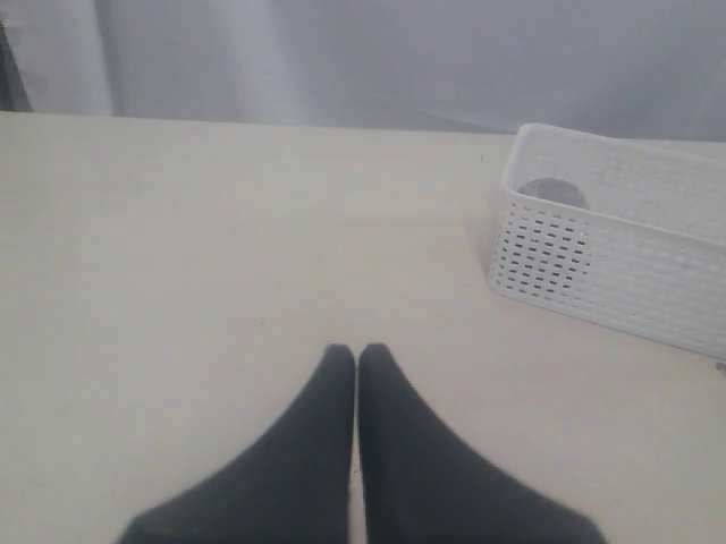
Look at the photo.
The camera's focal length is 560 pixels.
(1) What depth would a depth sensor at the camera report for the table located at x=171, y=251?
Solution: 39 cm
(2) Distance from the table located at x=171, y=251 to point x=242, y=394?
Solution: 14 cm
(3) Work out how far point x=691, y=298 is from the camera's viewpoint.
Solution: 34 cm
